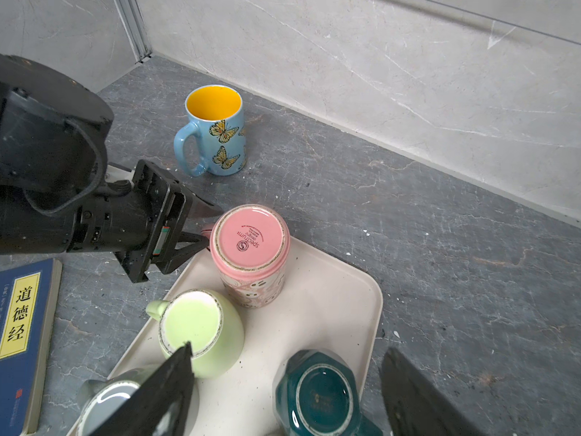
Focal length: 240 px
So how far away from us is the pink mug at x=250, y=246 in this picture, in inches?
9.9
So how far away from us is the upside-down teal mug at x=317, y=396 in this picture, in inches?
7.8
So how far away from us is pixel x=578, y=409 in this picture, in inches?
12.3
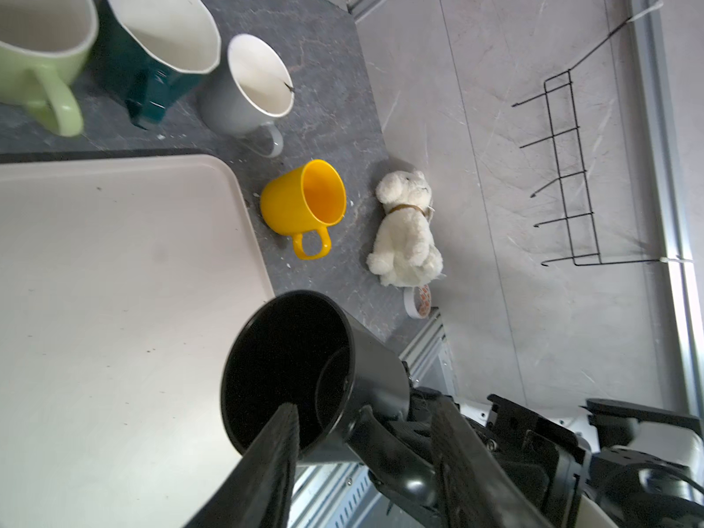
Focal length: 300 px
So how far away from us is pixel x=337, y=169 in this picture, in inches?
21.6
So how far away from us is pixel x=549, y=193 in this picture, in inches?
22.5
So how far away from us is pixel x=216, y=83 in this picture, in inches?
12.4
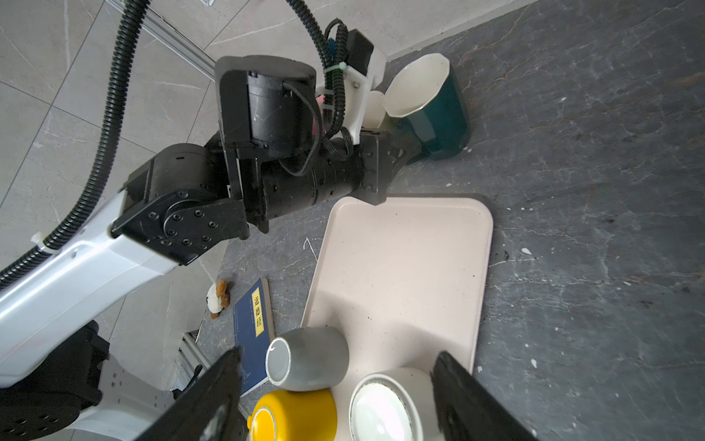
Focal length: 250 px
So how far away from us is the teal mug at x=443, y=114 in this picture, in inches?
11.7
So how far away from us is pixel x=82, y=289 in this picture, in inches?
7.4
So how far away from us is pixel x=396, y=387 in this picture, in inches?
9.6
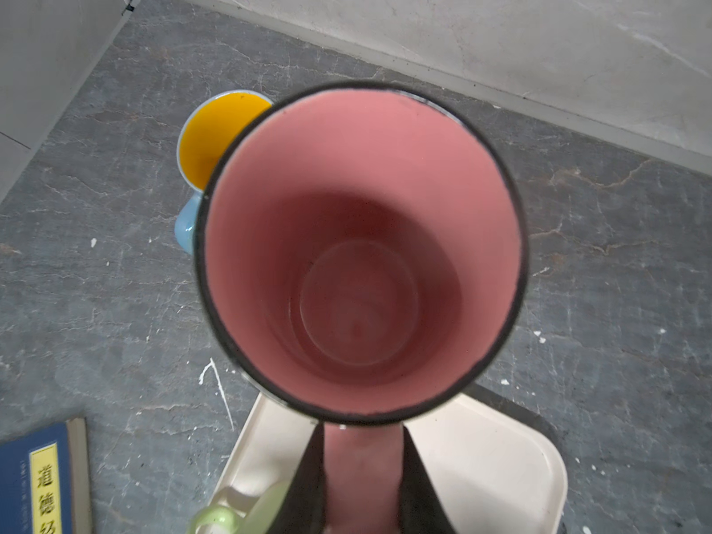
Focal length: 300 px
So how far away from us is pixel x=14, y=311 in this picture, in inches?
13.8
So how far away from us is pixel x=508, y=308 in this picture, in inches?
2.9
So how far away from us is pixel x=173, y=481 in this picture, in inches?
11.4
